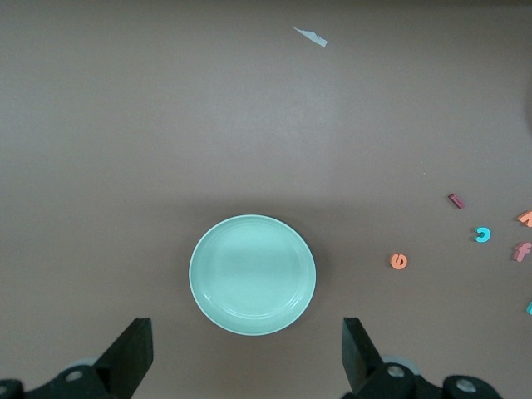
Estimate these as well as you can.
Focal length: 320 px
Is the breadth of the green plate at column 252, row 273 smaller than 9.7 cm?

No.

